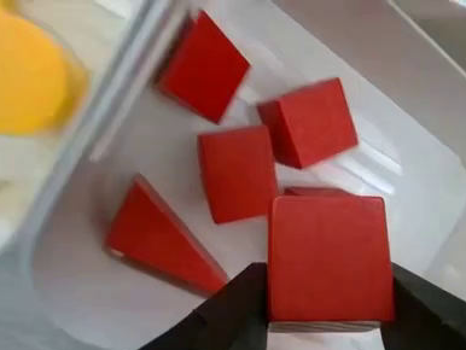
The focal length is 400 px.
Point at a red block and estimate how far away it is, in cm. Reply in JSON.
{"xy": [330, 261], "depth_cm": 9.4}
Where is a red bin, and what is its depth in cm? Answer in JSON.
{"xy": [429, 192], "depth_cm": 22.3}
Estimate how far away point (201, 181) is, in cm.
17.9
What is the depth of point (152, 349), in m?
0.062
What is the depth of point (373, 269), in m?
0.094
